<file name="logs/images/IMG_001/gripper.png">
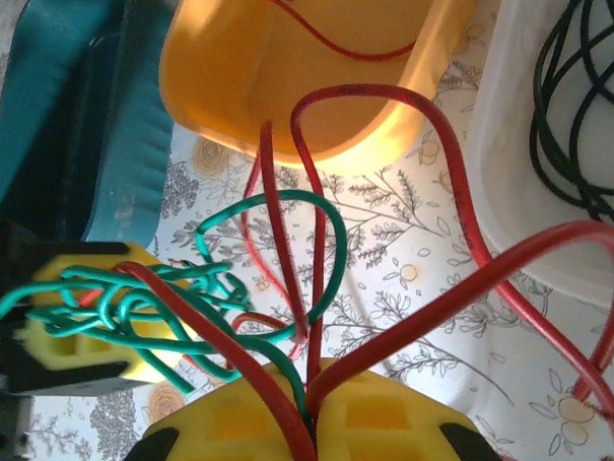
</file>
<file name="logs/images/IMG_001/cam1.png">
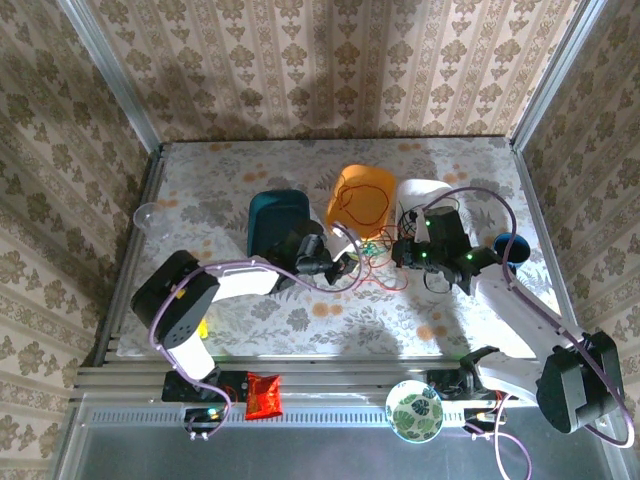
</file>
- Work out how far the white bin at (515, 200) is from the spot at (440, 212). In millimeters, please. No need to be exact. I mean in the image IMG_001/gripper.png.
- I'd say 36 millimetres.
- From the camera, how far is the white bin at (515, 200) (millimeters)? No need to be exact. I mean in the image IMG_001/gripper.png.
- It's about 192 millimetres away.
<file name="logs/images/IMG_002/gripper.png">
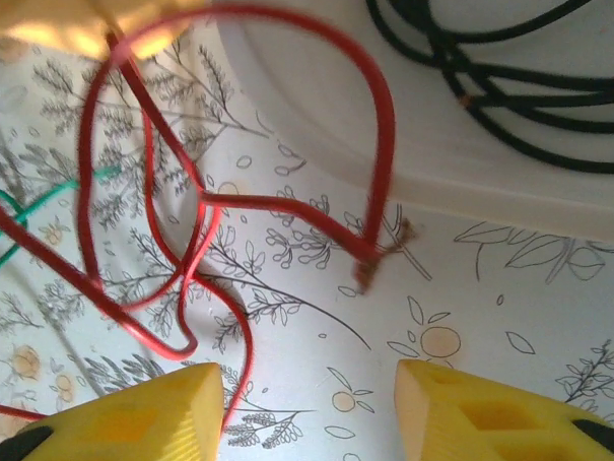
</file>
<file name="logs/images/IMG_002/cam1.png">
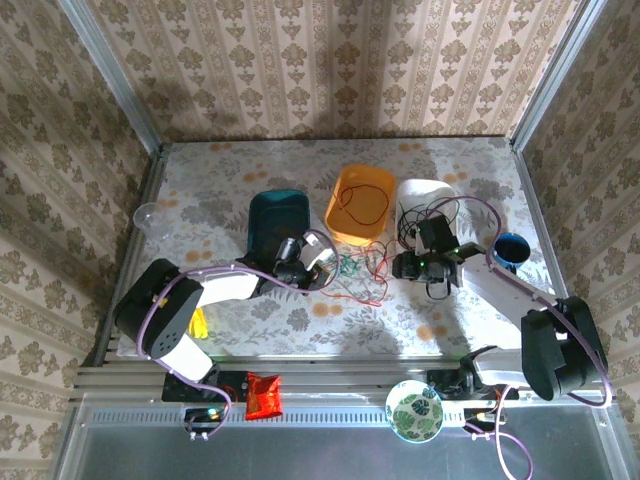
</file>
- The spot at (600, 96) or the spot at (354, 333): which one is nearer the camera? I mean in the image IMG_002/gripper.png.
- That's the spot at (600, 96).
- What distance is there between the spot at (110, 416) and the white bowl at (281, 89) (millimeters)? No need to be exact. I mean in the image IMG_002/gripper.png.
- I get 115 millimetres.
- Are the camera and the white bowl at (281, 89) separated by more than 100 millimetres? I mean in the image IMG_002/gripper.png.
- Yes.
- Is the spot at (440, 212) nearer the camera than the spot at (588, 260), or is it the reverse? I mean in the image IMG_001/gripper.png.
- The spot at (588, 260), by the look of it.
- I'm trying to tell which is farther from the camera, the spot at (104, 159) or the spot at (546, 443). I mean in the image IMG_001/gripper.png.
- That would be the spot at (104, 159).
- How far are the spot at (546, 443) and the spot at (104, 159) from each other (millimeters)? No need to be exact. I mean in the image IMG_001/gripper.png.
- Somewhere around 293 millimetres.
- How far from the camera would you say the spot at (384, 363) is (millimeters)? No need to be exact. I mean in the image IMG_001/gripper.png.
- I'd estimate 214 millimetres.
